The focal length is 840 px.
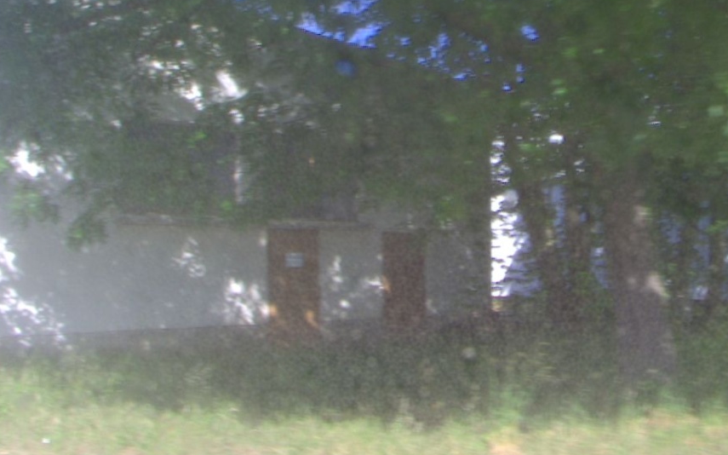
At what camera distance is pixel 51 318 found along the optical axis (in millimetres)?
11523

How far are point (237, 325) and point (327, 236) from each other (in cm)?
209

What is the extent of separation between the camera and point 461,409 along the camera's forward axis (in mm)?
6934

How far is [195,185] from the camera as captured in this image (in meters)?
6.48

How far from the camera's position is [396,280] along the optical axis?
48.0 feet

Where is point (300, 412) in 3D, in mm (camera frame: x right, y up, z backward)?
(-518, -1494, -7024)

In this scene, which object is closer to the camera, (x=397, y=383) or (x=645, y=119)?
(x=645, y=119)

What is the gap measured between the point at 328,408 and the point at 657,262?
3.07 m

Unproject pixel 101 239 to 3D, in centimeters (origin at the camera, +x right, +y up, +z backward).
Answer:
(-210, -10, -700)

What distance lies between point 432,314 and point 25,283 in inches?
267

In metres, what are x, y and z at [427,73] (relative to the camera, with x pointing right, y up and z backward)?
(0.44, 1.00, -5.76)

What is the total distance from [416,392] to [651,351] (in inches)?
83.1

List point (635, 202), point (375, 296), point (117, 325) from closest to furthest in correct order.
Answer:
point (635, 202) → point (117, 325) → point (375, 296)

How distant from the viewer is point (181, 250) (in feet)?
41.2

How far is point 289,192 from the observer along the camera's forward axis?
6.10m

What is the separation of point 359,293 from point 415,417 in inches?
288

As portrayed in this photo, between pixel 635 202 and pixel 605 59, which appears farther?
pixel 635 202

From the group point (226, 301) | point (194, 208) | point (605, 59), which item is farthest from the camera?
point (226, 301)

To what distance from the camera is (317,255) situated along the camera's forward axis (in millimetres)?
13751

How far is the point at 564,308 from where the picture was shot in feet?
42.5

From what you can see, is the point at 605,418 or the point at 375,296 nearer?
the point at 605,418

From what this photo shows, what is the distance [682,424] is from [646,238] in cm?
158

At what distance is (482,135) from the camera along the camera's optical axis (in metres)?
4.84
